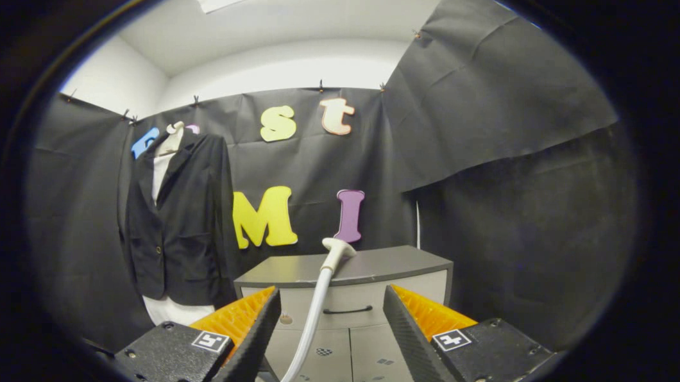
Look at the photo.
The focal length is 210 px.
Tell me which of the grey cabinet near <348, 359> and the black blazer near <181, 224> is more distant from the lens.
The black blazer, I'd say.

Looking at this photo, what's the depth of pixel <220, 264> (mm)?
479 millimetres.

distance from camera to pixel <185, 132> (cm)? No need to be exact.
It's roughly 56 centimetres from the lens.

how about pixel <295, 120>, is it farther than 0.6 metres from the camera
yes

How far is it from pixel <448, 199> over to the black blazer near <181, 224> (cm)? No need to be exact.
It's about 92 centimetres.

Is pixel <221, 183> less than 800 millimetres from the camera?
yes

